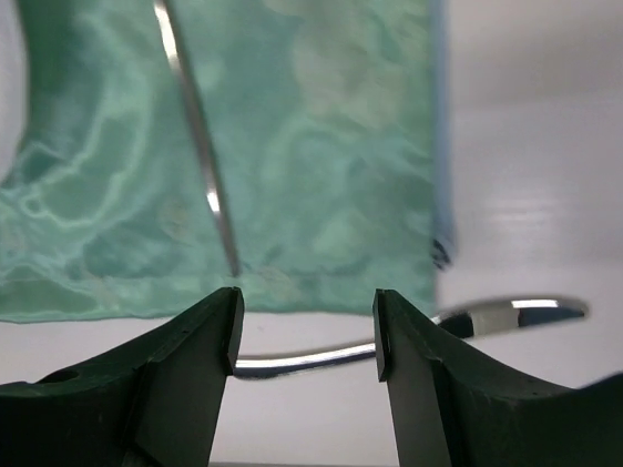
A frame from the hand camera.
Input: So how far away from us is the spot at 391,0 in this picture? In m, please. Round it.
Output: 0.18 m
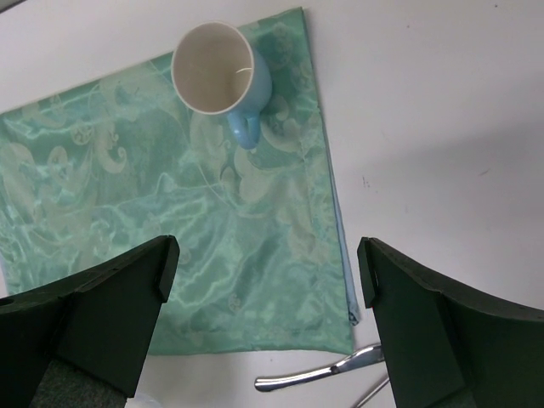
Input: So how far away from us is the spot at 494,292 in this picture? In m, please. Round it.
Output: 0.36 m
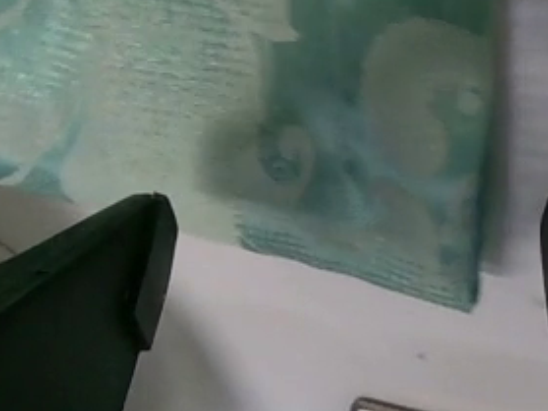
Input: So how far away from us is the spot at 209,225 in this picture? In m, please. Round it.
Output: 0.19 m
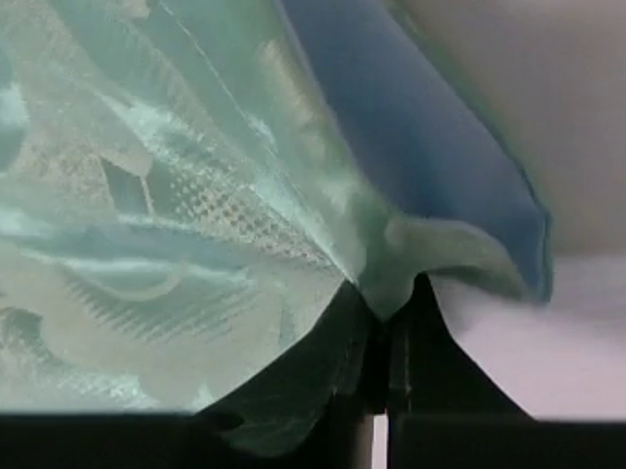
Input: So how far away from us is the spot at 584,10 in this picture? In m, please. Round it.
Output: 0.10 m
